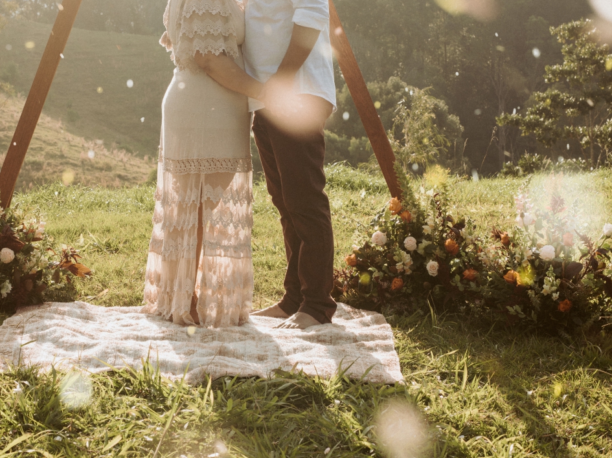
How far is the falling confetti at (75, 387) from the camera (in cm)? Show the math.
Opposite edges: (75, 370), (75, 408)
Physical size ≈ 16.3 cm
Apparent size = 408 - 370 = 38 px
Focal length ≈ 700 px
Distance = focal length · physical size / apparent size = 700 · 16.3 / 38 = 300.3 cm
